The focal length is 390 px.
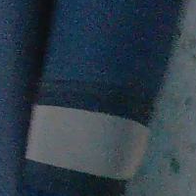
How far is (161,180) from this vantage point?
12.6cm

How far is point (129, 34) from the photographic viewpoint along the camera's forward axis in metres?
0.084

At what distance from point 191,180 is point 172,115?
0.070 ft

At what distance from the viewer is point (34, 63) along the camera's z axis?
105 millimetres

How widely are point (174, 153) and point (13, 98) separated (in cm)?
5.4

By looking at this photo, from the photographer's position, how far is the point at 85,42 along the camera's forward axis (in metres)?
0.083

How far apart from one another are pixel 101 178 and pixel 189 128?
5.4cm

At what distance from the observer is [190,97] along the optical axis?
12.7 cm

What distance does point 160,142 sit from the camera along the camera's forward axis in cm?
12.8

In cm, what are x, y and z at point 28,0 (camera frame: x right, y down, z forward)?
(-1.8, -2.5, 10.3)

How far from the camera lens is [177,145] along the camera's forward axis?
0.414 feet

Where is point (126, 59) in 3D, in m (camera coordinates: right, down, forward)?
(0.006, -0.008, 0.083)

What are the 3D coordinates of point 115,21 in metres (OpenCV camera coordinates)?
(0.003, -0.015, 0.083)

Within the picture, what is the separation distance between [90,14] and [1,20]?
33 millimetres

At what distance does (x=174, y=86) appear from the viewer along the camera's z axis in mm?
130

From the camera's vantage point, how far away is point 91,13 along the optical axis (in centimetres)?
8.3
